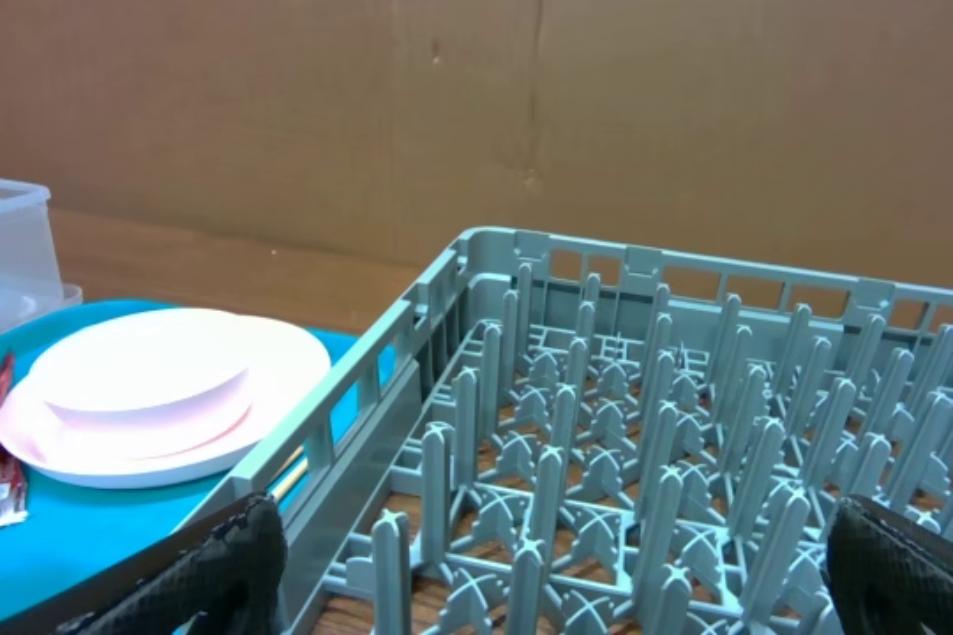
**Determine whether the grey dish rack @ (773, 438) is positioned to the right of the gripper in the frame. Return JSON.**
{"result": true}

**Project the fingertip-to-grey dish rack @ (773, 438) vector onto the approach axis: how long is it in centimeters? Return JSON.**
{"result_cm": 15.8}

